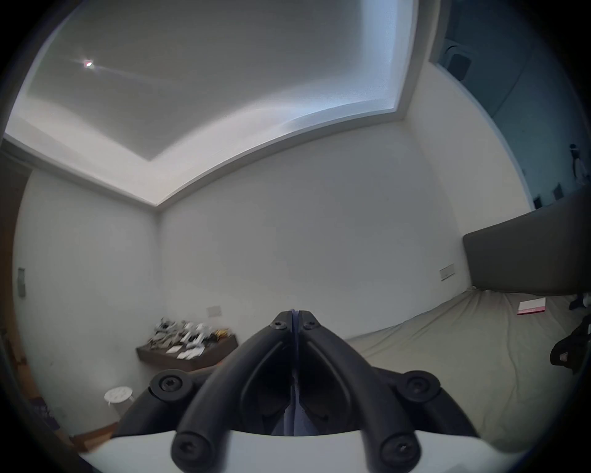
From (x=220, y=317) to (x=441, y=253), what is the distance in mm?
2133

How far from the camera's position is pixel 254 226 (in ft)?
5.161

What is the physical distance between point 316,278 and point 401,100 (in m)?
1.906

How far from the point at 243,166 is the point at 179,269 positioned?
1.356 m

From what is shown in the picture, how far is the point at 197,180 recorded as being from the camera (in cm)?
167.1

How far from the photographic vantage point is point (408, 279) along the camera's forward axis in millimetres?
1222

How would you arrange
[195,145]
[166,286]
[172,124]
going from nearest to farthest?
1. [172,124]
2. [195,145]
3. [166,286]

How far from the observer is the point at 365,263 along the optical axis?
1.324 metres

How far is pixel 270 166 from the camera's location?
5.409ft

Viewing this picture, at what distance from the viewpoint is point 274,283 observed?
1451mm

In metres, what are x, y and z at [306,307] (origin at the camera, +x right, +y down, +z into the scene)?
(0.086, 0.575, 1.365)

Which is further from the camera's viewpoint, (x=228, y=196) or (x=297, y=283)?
(x=228, y=196)

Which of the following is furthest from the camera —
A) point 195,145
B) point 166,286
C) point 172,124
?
point 166,286

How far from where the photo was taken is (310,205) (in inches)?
58.84

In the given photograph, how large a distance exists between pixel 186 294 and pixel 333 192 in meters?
1.840

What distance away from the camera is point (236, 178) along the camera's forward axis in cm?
171.1

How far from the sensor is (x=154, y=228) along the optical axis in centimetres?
181.8

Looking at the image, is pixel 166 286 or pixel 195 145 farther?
pixel 166 286

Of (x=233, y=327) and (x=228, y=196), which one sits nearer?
(x=233, y=327)

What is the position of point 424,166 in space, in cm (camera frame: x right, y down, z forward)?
(125.9, -69.7, 132.1)

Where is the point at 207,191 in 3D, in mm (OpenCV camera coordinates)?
(-1001, -519, 1773)

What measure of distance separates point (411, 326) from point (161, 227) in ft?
9.460

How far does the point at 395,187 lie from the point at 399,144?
517 mm
